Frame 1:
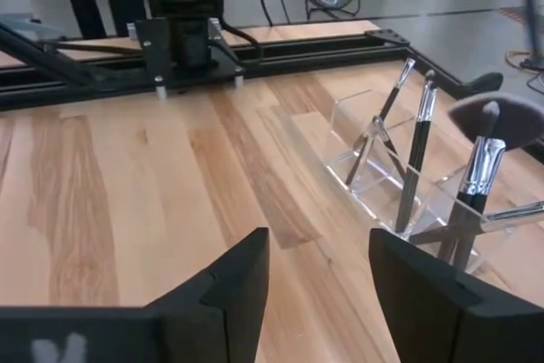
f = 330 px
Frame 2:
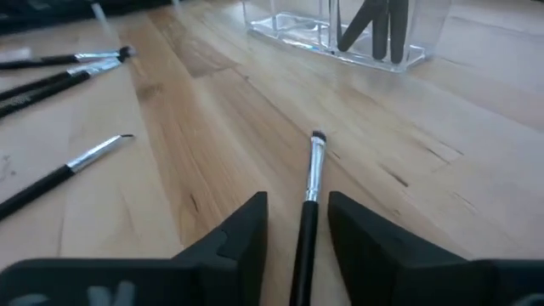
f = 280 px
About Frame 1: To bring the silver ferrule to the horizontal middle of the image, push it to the left.
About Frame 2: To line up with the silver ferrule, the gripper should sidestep left.
